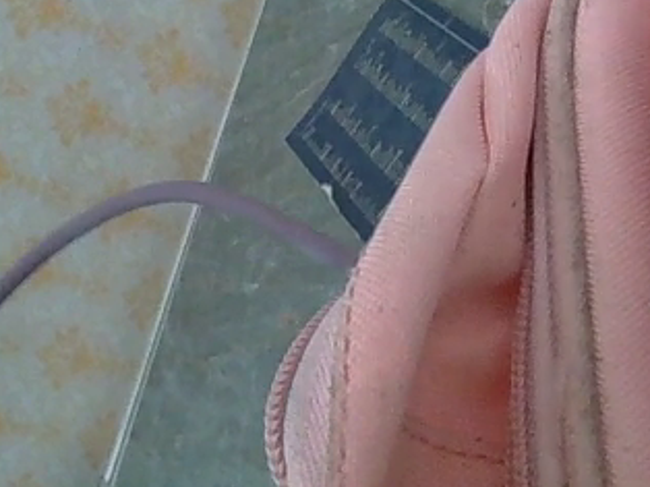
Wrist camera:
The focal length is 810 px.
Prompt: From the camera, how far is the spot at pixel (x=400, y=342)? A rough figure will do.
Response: It's roughly 9 cm from the lens.

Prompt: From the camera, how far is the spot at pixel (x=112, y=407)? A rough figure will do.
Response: It's roughly 78 cm from the lens.

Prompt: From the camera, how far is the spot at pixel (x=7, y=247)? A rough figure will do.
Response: It's roughly 70 cm from the lens.

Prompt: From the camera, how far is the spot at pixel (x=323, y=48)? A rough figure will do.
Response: It's roughly 60 cm from the lens.

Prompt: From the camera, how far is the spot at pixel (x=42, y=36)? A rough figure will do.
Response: It's roughly 68 cm from the lens.

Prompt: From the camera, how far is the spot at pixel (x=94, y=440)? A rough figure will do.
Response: It's roughly 77 cm from the lens.

